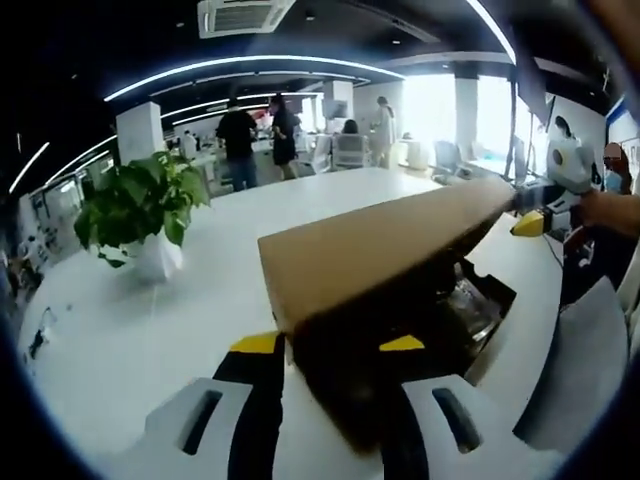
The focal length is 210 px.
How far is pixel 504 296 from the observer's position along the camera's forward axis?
0.738 feet

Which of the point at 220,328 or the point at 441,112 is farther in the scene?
the point at 441,112

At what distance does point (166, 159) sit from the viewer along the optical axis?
34.4 cm

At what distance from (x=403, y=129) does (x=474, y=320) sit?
18.221 feet

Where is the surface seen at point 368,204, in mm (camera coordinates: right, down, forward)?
(144, -120, 732)

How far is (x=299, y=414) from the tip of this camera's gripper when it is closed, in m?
0.17

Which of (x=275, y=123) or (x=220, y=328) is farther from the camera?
(x=275, y=123)

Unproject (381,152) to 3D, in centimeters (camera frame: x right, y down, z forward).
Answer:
(96.8, -154.2, 349.7)

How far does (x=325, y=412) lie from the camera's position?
188 millimetres

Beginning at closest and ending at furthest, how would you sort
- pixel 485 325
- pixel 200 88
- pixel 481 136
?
pixel 485 325
pixel 481 136
pixel 200 88

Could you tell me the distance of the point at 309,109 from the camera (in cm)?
503.8

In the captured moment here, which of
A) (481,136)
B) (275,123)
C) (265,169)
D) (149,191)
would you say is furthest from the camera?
(481,136)

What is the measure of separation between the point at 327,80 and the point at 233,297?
6.71 meters

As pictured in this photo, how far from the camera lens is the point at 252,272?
43.0cm

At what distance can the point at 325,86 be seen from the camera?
5.18 metres

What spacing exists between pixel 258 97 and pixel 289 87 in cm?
104.5

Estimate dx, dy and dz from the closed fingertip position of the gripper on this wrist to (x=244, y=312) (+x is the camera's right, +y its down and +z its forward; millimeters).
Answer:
(-142, 78, 208)

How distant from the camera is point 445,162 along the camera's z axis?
248.2 centimetres

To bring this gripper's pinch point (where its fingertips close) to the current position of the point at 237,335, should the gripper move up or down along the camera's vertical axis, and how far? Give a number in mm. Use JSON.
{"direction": "down", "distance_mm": 104}

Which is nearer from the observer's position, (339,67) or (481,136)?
(481,136)

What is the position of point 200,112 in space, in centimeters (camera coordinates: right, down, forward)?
(-368.2, -364.5, 449.6)

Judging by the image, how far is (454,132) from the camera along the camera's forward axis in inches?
147.25

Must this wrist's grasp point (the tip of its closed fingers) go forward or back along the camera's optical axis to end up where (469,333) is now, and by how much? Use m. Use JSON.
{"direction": "forward", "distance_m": 0.071}

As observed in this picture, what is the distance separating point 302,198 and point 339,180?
0.29m

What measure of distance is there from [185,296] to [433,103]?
18.497 feet

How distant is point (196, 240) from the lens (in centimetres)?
56.0

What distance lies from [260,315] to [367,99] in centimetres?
654.9
